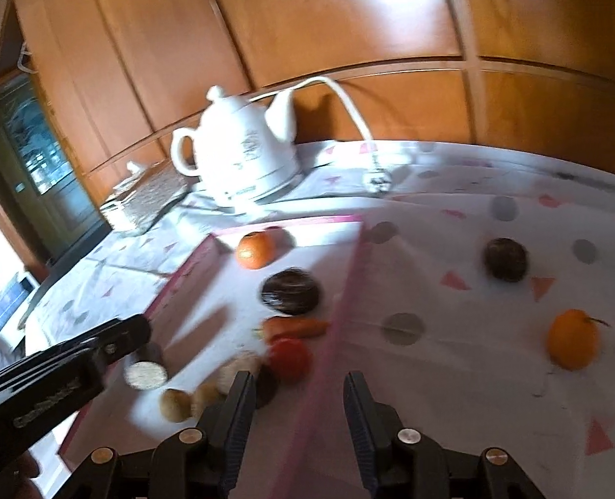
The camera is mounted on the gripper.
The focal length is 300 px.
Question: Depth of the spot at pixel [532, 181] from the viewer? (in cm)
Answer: About 30.5 cm from the camera.

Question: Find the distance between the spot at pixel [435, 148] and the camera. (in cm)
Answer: Roughly 39.2 cm.

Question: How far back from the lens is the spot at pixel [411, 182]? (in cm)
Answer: Around 37.5 cm.

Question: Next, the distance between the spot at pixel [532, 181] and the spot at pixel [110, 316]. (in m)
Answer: It's about 0.581 m.

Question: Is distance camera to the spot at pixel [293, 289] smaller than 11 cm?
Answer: nope

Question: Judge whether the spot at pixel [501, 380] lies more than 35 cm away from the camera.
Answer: nope

